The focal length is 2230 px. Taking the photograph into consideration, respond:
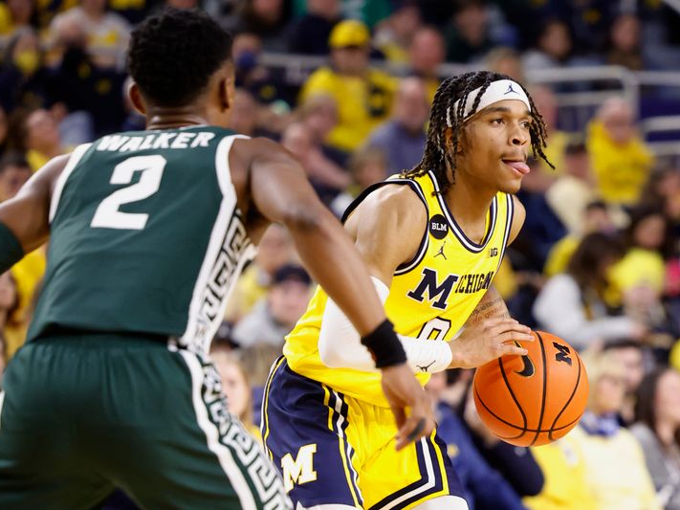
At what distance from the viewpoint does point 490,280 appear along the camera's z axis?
819 cm

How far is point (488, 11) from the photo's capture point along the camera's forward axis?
26.5 metres

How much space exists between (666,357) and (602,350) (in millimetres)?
2783

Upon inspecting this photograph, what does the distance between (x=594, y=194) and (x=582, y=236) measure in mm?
2901

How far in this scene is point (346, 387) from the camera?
776 centimetres

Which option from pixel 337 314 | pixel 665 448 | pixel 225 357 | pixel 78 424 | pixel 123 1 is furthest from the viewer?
pixel 123 1

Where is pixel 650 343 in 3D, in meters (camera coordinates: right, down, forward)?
(2.43, 0.69, 17.45)

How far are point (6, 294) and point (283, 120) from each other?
23.7 feet

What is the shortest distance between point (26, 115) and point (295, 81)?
5.59m

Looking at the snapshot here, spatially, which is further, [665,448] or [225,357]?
[665,448]

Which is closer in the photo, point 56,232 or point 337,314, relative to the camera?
point 56,232

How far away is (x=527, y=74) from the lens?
24.1m

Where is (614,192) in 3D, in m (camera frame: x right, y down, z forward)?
(2.78, -0.63, 22.61)

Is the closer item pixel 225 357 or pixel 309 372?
pixel 309 372

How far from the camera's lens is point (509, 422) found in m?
8.18

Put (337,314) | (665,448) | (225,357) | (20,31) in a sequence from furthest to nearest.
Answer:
(20,31), (665,448), (225,357), (337,314)

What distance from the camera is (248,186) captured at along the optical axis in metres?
5.69

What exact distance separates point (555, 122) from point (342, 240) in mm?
18470

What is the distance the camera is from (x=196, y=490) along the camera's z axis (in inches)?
210

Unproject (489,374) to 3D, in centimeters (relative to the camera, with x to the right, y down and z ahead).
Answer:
(56, 44, 829)

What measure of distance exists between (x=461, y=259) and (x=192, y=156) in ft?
7.47

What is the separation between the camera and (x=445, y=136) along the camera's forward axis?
27.1 ft

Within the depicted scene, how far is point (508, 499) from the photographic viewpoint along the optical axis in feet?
39.2
